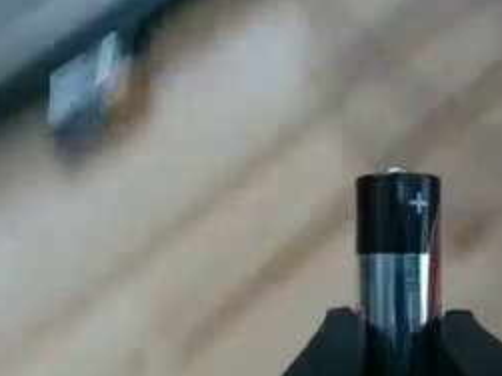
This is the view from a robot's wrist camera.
The z-distance from the camera to the silvery battery at (77, 117) is twenty-nine centimetres.
The object referred to as the silvery battery at (77, 117) is roughly five centimetres long.
The estimated depth of the black-and-silver battery at (397, 197) from the camera is ten centimetres.
